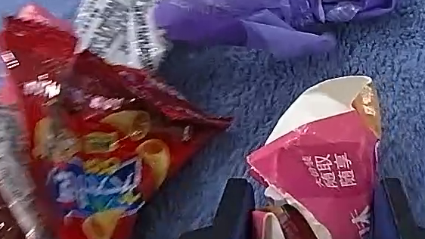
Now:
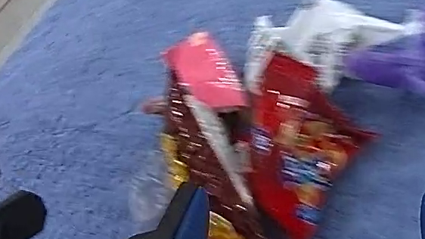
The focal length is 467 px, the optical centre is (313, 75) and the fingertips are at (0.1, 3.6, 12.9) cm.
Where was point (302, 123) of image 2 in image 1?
[84, 121]
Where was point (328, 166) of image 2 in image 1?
[139, 176]
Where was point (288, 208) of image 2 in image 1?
out of view
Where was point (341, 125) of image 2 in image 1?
[168, 112]
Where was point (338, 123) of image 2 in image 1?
[162, 111]
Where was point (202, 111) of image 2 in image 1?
out of view
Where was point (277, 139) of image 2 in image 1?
[37, 152]
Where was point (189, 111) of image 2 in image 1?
out of view
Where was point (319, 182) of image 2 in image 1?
[119, 204]
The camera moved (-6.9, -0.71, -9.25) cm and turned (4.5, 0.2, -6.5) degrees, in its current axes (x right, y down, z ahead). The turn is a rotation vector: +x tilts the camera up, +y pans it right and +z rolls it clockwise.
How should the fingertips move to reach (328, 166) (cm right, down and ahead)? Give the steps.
Match in image 1: (139, 176)
Lens distortion: large, but it mostly cancels out here
Without the rotation = (139, 176) rotated by (-4.5, -0.2, 6.5) degrees = (121, 194)
Disparity in x = 121 - 328 = -207 px
Pixels from centre = 121 - 313 = -192 px
Depth = (focal length * move right - pixels from centre * move ahead) / disparity = (467 * (-6.9) - (-192) * (-9.25)) / (-207) = (-3222.3 - 1776) / (-207) = -4998.3 / (-207) = 24.1 cm
Right of the camera = (x - centre x) * depth / focal length = (328 - 313) * 24.1 / 467 = 0.8 cm
Down from the camera = (y - centre y) * depth / focal length = (166 - 75) * 24.1 / 467 = 4.7 cm
Offset = (right, down, depth) - fingertips = (0.8, 4.7, 24.1) - (0.1, 3.6, 12.9) = (0.7, 1.1, 11.2) cm
Between the fingers? no
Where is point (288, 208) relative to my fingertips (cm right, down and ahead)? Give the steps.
Match in image 1: out of view, so can't triangulate
Depth by eye ~ 21.7 cm
Right of the camera ~ -1.2 cm
Down from the camera ~ 6.4 cm
Offset = (right, down, depth) - fingertips = (-1.2, 6.4, 21.7) - (0.1, 3.6, 12.9) = (-1.3, 2.8, 8.8) cm
Between the fingers? no
